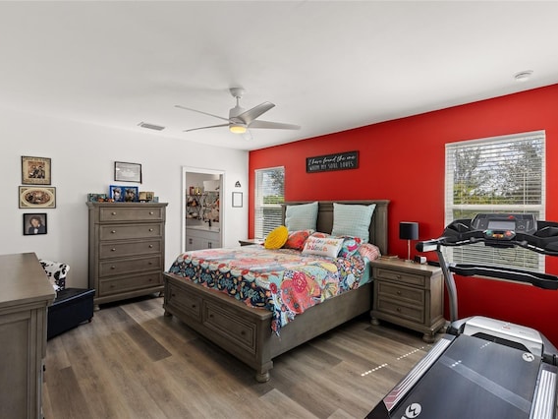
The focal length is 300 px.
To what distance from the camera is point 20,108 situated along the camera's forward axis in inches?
151

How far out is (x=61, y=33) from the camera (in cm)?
215

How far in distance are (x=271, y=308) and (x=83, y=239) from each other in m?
3.44

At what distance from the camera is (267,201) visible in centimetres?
611

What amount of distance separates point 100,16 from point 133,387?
270 cm

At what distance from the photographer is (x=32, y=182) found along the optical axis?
406 centimetres

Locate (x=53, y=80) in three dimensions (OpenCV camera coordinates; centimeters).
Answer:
(-217, -125, 295)

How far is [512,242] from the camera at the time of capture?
220 cm

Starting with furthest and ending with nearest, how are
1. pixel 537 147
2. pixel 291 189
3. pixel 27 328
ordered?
pixel 291 189, pixel 537 147, pixel 27 328

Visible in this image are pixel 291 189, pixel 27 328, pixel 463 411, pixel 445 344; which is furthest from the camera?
pixel 291 189

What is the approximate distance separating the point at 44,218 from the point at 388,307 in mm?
4659

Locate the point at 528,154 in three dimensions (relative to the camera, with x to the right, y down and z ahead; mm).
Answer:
(2532, -554, 2917)

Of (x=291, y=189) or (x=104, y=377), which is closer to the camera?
(x=104, y=377)

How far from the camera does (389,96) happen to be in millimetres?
3206

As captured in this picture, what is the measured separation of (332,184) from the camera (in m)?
4.84

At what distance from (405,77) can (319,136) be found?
2.39 metres

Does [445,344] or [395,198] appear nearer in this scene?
[445,344]

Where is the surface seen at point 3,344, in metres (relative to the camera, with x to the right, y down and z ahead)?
(-1.17, 0.57, 1.31)

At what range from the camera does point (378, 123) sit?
165 inches

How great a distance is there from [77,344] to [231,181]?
3.76m

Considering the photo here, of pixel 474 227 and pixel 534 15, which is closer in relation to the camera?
pixel 534 15

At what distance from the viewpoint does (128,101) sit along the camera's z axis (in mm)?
3507

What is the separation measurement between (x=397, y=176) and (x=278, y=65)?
2.30 meters
